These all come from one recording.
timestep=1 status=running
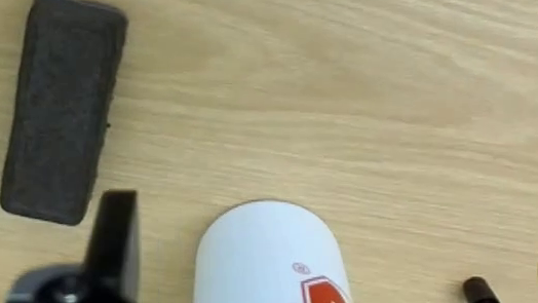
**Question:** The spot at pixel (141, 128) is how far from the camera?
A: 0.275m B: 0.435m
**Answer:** B: 0.435m

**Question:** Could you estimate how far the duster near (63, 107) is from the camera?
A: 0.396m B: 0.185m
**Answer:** A: 0.396m

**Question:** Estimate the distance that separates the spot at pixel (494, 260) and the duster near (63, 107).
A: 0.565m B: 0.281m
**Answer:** B: 0.281m

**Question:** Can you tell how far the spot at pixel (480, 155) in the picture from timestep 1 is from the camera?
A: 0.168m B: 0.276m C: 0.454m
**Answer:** C: 0.454m

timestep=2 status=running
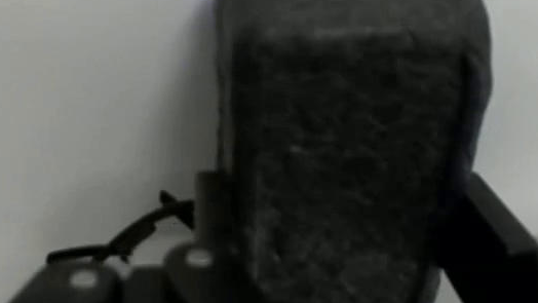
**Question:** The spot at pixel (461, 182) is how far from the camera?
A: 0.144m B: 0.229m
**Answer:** A: 0.144m

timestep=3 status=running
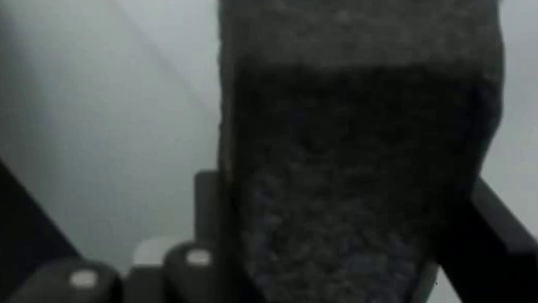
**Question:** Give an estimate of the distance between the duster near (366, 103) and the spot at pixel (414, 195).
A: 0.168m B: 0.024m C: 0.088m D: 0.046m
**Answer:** B: 0.024m

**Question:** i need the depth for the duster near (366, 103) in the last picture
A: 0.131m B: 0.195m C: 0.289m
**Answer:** A: 0.131m

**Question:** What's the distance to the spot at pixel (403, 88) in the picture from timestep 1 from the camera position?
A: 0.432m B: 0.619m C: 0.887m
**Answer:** A: 0.432m

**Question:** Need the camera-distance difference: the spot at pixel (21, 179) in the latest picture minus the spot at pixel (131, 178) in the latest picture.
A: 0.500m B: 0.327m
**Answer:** A: 0.500m

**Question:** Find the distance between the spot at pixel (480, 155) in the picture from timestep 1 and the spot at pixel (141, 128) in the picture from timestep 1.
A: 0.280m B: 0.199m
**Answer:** B: 0.199m

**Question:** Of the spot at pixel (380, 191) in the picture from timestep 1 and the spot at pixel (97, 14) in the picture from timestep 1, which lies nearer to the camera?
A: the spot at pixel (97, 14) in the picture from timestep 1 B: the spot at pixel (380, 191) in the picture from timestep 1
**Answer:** A: the spot at pixel (97, 14) in the picture from timestep 1

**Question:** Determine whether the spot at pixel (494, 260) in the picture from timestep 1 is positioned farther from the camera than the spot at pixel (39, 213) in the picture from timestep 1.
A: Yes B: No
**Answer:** A: Yes

